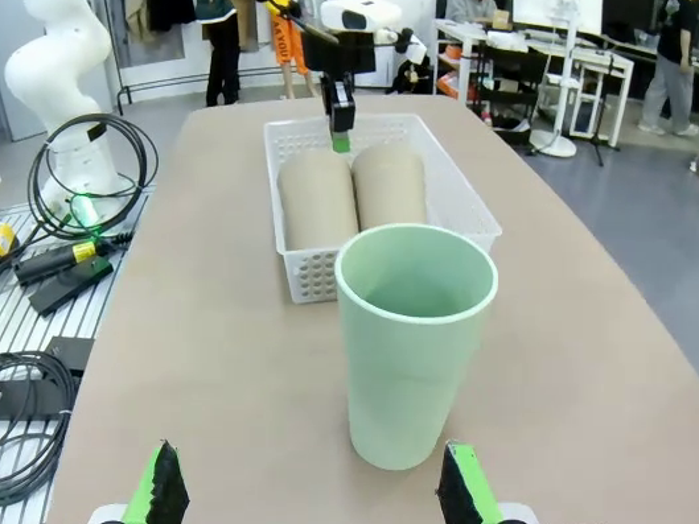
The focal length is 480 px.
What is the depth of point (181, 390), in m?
0.398
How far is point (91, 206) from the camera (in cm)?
83.6
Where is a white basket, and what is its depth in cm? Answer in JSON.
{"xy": [459, 210], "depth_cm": 51.0}
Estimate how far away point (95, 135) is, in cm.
77.7
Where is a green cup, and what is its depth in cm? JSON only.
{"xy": [418, 285], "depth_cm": 29.3}
